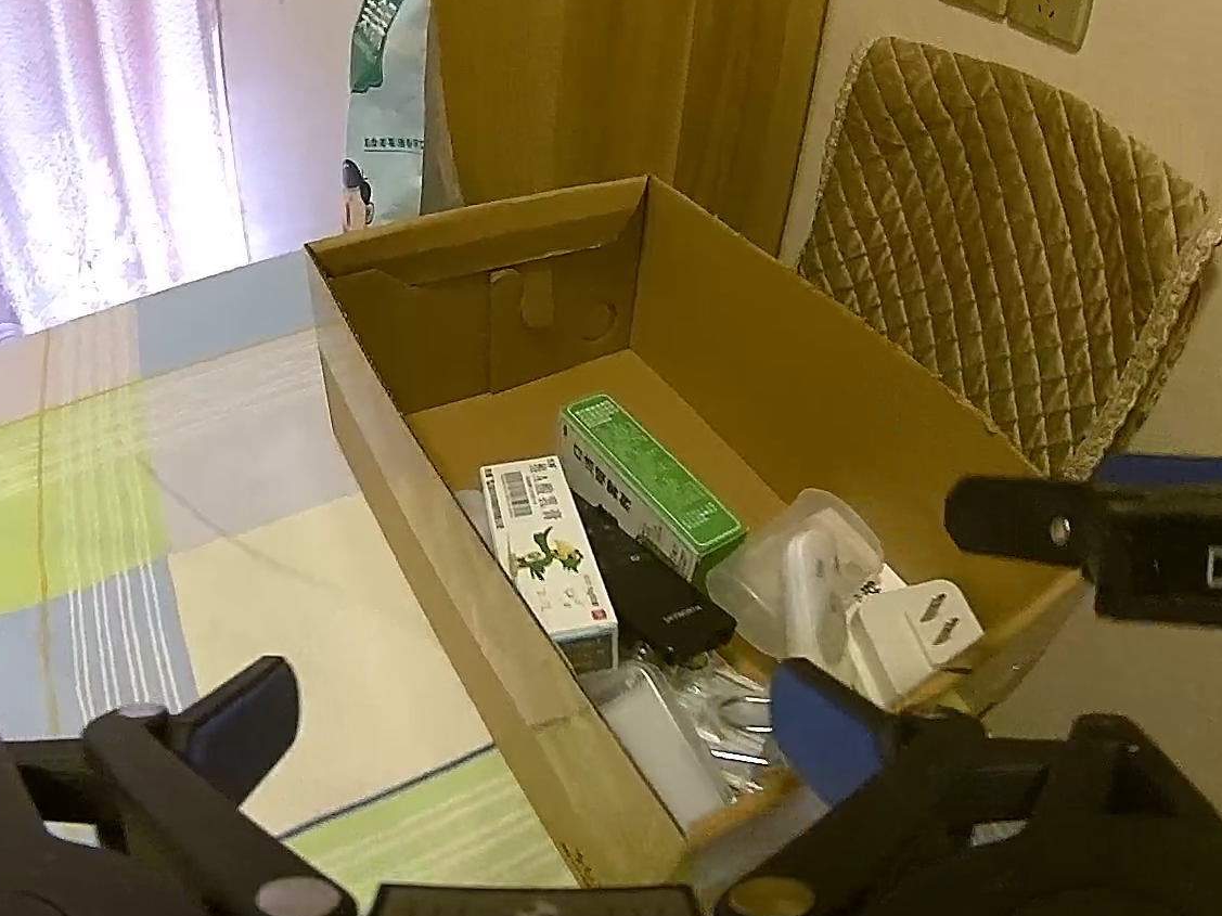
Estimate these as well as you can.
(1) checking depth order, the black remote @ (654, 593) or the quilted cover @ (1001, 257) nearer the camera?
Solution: black remote
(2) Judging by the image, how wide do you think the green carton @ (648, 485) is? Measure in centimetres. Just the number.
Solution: 4.1
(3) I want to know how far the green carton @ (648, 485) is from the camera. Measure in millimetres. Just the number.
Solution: 373
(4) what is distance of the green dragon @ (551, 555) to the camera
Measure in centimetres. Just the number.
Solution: 32.7
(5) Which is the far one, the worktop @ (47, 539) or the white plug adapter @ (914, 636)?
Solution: worktop
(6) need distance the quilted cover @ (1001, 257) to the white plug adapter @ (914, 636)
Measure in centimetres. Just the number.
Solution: 50.0
